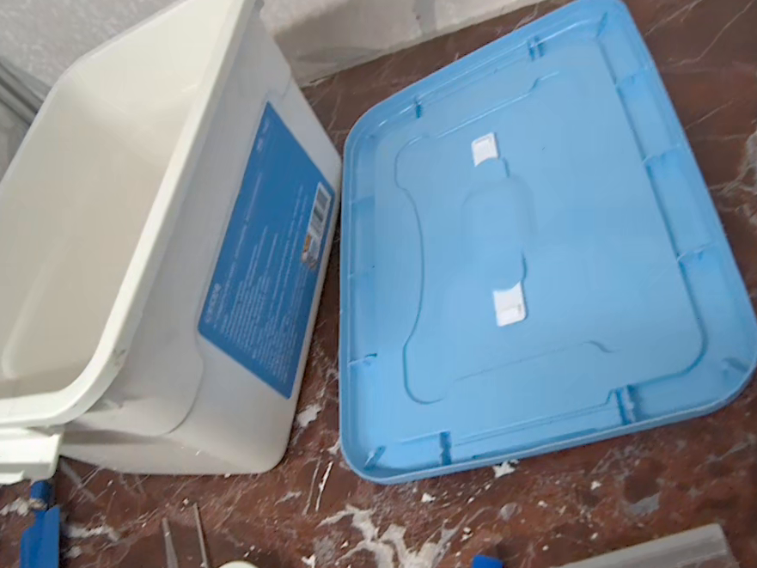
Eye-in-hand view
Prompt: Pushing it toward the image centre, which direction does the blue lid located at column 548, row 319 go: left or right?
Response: left

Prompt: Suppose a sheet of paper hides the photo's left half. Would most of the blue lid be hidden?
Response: no

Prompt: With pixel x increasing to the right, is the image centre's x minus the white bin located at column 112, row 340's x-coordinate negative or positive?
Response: positive

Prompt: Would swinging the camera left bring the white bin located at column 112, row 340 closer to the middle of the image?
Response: yes

